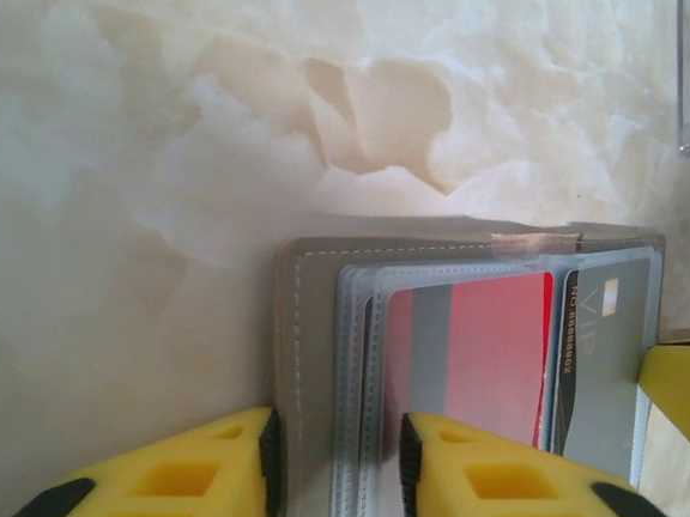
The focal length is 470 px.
quick check: the red card at [479, 354] or the spot at pixel [635, 174] closer to cam? -> The red card at [479, 354]
Estimate, in the real 3D scene, the distance from the spot at pixel [290, 336] to the red card at [479, 354]. Roughly is fine. -> 51 mm
Guess how far the spot at pixel [76, 148] is from the lens. Roughly is fine. -> 72 mm
The spot at pixel [371, 236] to the spot at pixel [635, 174], how far? Roughly is fine. -> 114 mm
Compare the depth of the spot at pixel [501, 261] and the spot at pixel [290, 336]; which is closer to the camera? -> The spot at pixel [290, 336]
Camera distance of the spot at pixel [371, 236]? Roughly is fine. -> 104 mm
